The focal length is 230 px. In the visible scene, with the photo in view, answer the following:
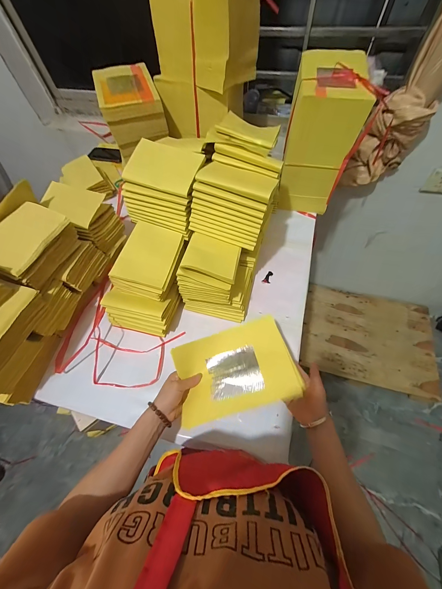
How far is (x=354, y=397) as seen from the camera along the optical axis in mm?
1303

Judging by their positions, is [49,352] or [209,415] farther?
[49,352]

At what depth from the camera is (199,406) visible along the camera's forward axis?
0.450 meters

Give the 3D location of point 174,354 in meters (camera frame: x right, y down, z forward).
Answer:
(-0.094, 0.122, 0.474)

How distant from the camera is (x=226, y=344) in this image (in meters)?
0.500

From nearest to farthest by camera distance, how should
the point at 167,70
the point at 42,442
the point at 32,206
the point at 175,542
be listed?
1. the point at 175,542
2. the point at 32,206
3. the point at 167,70
4. the point at 42,442

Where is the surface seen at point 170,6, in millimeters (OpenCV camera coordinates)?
(-121, -694, 565)

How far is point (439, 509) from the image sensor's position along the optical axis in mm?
1092

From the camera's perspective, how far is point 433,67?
0.589 meters

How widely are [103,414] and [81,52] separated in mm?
1670

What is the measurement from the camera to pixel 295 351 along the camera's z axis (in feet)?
1.895

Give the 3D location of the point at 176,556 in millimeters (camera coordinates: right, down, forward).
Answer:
(-35, 207, 186)

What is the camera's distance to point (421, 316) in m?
1.453

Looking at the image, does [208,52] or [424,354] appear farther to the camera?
[424,354]

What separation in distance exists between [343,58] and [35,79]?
4.229 feet

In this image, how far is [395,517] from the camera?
111.3 cm

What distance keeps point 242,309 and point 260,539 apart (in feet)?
1.411

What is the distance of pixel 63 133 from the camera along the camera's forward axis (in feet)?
4.066

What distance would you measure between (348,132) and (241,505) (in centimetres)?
85.5

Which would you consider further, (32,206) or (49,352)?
(49,352)

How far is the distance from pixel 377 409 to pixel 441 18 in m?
1.519

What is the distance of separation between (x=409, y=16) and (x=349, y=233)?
1747mm

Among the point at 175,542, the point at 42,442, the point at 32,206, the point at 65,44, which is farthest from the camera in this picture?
the point at 42,442
